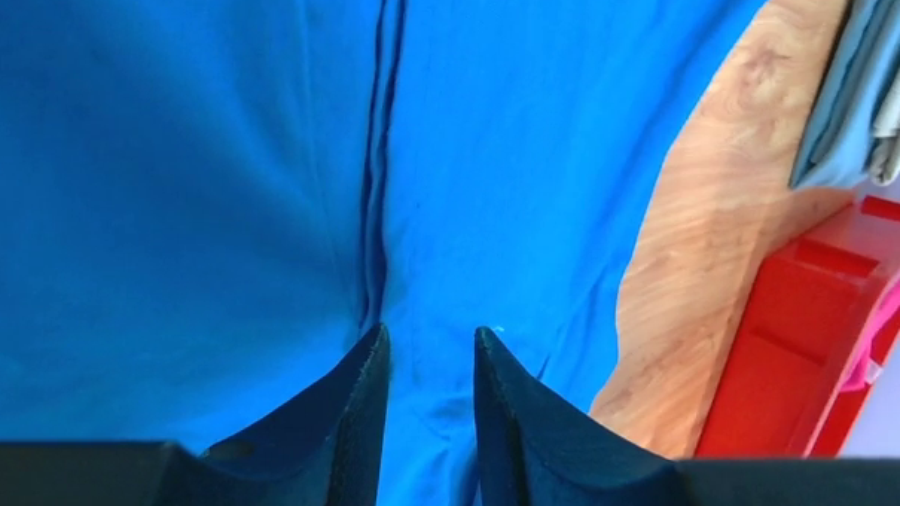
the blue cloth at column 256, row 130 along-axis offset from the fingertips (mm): 16
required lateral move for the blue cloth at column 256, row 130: left
